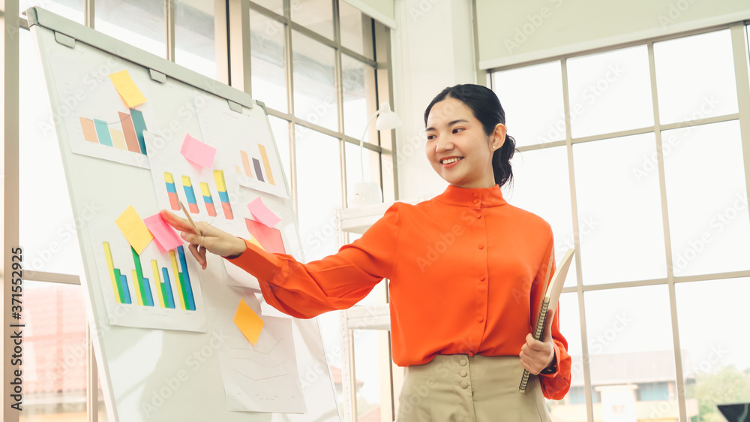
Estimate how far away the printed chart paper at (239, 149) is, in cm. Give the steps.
Opposite edges: (197, 96), (288, 198)
Physical size: about 38.6 cm
Size in pixels = sqrt((288 - 197)^2 + (198 - 96)^2) = 137 px
Focal length: about 700 px
Distance from the camera = focal length * physical size / size in pixels = 700 * 38.6 / 137 = 197.2 cm
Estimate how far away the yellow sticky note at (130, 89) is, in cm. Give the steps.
Opposite edges: (116, 72), (138, 106)
Physical size: about 9.6 cm
Size in pixels = sqrt((138 - 116)^2 + (106 - 72)^2) = 40 px
Distance from the camera = focal length * physical size / size in pixels = 700 * 9.6 / 40 = 168.0 cm
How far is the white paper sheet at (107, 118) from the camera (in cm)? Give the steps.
Opposite edges: (109, 56), (108, 160)
Physical size: about 22.9 cm
Size in pixels = sqrt((109 - 108)^2 + (160 - 56)^2) = 104 px
Distance from the camera = focal length * physical size / size in pixels = 700 * 22.9 / 104 = 154.1 cm
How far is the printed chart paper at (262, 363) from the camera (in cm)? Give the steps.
Opposite edges: (262, 316), (262, 412)
Physical size: about 23.1 cm
Size in pixels = 412 - 316 = 96 px
Distance from the camera = focal length * physical size / size in pixels = 700 * 23.1 / 96 = 168.4 cm
